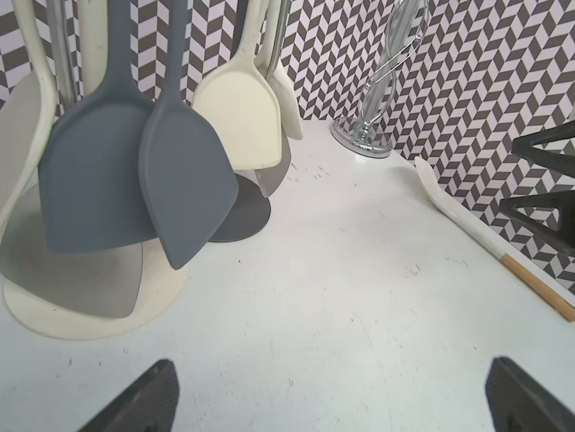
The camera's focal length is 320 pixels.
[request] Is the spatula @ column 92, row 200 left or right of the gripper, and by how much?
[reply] Left 14.2 cm.
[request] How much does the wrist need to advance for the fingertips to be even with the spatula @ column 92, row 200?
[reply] ~11.2 cm.
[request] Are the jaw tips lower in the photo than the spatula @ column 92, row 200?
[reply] Yes.
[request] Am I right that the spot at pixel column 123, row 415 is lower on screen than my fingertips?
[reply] Yes.
